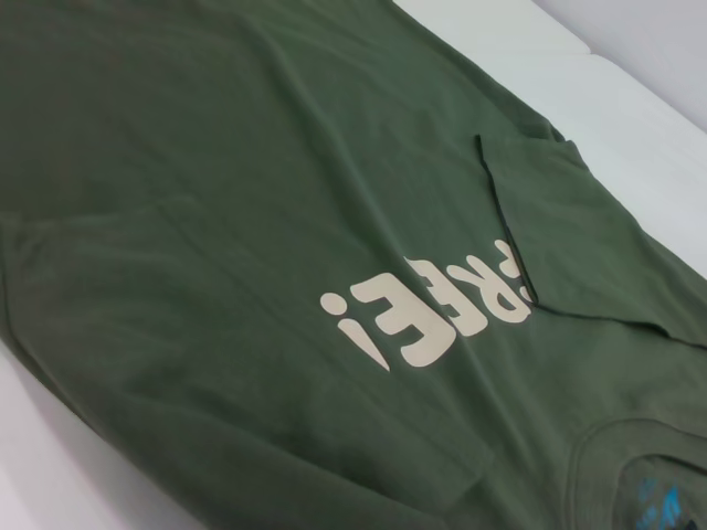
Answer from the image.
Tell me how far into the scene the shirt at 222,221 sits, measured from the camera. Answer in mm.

331

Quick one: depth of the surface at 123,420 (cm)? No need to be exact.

23

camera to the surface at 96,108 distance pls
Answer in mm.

355

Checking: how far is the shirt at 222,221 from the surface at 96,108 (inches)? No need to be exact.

4

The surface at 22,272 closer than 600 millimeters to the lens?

yep

